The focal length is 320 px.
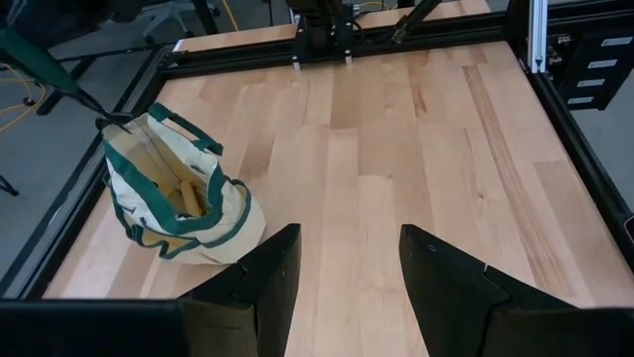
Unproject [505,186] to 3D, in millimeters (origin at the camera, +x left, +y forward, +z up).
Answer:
(-246, 421, -7)

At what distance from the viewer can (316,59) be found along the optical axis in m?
0.655

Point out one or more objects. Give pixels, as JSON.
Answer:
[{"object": "wooden handle", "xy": [189, 198]}]

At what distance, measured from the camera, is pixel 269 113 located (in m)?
0.595

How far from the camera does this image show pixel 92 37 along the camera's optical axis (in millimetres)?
3073

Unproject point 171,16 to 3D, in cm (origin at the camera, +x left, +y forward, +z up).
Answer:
(138.6, 297.9, 154.6)

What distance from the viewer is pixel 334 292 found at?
0.374 meters

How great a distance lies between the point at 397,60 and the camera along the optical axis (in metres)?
0.629

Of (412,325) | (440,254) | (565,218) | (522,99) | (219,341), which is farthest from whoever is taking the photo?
(522,99)

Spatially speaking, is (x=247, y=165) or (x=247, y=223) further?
(x=247, y=165)

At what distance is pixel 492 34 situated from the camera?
2.005ft

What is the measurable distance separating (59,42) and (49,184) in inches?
84.05

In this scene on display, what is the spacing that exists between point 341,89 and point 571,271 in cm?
44.1

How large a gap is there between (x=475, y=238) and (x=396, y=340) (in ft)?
0.508

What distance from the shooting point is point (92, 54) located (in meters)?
2.823

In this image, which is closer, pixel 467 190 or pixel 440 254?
pixel 440 254

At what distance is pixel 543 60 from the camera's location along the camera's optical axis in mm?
552

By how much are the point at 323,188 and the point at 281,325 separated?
39.2 centimetres
